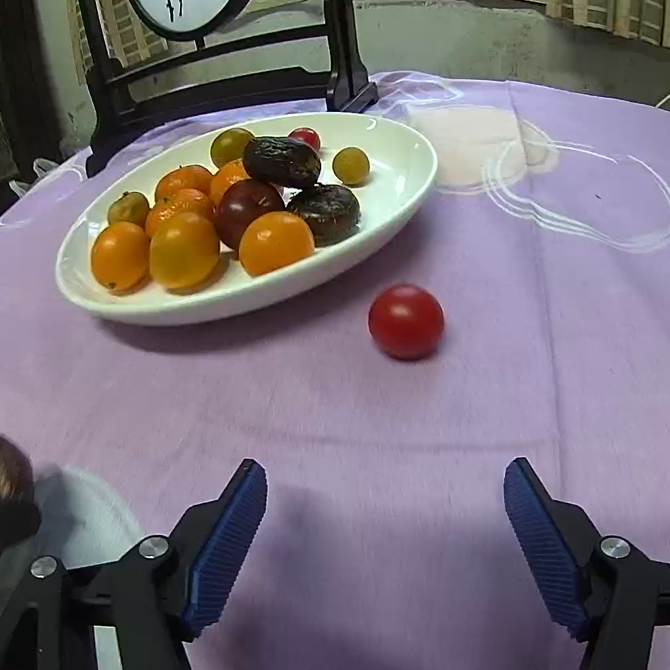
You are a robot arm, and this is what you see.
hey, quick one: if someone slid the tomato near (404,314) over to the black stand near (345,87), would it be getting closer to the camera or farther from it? farther
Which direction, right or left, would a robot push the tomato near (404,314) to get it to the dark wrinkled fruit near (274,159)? left
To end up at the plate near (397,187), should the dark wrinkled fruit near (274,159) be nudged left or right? right
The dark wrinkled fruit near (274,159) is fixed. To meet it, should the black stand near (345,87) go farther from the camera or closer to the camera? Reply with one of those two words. closer
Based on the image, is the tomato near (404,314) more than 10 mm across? yes
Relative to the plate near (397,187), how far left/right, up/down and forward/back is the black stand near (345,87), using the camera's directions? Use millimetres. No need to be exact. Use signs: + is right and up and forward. (-47, 156, 95)
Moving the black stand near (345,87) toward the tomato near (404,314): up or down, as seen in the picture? down
